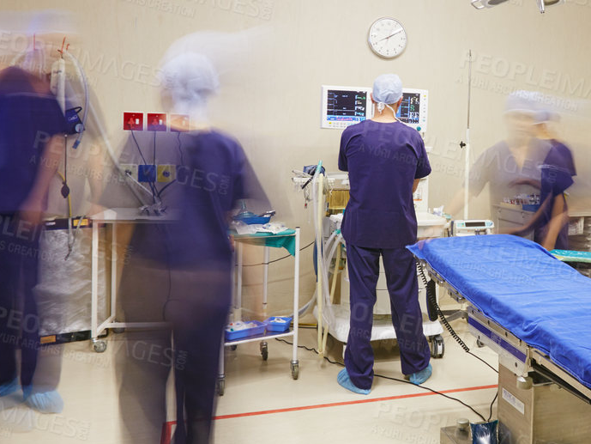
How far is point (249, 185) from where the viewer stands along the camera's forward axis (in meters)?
2.46

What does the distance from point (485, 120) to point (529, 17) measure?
0.94m

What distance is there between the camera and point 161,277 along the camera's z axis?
2397mm

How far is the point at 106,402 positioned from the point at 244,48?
2.38 meters

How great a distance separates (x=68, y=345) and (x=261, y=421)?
181cm

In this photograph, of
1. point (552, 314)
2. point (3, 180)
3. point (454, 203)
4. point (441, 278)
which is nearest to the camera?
point (552, 314)

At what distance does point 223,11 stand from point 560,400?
3.59 meters

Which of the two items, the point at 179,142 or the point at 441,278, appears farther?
the point at 441,278

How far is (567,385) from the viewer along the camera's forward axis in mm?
2139

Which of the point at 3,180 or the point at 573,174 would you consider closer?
the point at 3,180

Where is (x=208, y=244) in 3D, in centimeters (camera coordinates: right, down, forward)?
(-25, 6, 239)

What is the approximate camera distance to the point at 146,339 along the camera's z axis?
2409mm

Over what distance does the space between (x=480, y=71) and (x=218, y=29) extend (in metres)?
2.01

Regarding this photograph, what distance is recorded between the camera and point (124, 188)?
12.3 feet

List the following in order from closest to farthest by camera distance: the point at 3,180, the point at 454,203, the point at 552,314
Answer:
the point at 552,314, the point at 3,180, the point at 454,203

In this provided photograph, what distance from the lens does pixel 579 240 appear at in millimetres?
5304

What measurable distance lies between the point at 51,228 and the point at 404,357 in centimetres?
233

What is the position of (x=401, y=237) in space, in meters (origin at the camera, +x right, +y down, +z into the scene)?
(0.59, 0.08, 3.84)

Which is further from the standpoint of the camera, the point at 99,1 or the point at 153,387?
the point at 99,1

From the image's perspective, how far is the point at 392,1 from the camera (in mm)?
5215

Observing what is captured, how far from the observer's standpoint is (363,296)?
3917 mm

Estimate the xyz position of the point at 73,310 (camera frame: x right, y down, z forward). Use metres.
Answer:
(-1.36, 0.55, 5.07)

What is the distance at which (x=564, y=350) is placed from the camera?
2.06m
